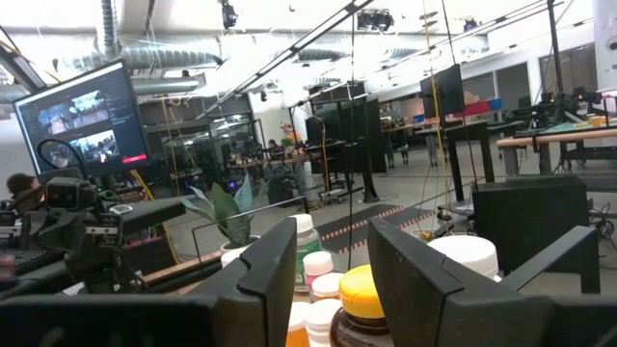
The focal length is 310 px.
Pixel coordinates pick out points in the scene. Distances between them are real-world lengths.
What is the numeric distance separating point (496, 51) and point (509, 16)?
1.696ft

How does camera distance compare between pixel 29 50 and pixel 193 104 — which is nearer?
pixel 29 50

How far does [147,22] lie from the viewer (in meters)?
3.783

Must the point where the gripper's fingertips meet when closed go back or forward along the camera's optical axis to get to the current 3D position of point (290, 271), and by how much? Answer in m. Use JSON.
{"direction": "back", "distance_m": 0.023}

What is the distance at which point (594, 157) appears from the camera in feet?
11.033

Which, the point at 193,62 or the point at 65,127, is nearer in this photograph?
the point at 65,127

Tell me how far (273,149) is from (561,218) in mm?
4131

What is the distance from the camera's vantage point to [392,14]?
16.065 feet

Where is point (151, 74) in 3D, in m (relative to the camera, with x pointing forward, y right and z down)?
(4.771, -2.390, -1.554)

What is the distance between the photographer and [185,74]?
198.78 inches

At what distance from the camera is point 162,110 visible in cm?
502.9

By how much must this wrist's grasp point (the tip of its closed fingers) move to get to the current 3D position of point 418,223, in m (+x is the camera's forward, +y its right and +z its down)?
(3.020, 1.123, 0.465)

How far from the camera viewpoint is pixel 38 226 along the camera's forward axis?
1.488 feet

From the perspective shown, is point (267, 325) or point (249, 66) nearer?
point (267, 325)

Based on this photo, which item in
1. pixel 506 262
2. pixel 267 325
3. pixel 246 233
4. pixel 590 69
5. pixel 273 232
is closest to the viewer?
pixel 267 325

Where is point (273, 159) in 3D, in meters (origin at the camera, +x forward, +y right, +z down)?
(5.187, -0.553, -0.261)

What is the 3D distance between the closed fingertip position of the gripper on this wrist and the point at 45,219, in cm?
55.2

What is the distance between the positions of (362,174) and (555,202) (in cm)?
285.8

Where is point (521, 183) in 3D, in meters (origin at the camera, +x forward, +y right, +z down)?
(2.012, 1.403, 0.055)

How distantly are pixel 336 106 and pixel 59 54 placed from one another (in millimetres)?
3661

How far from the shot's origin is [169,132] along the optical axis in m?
5.040

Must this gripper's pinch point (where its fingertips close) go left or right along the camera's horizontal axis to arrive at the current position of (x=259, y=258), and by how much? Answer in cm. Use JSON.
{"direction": "left", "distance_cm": 2.1}

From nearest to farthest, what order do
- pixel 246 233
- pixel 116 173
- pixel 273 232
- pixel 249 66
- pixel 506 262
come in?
1. pixel 273 232
2. pixel 246 233
3. pixel 116 173
4. pixel 506 262
5. pixel 249 66

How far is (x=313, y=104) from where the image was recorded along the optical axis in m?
5.348

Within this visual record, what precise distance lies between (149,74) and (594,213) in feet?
17.699

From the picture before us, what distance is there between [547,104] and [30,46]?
17.239 ft

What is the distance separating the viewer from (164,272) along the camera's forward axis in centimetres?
79.1
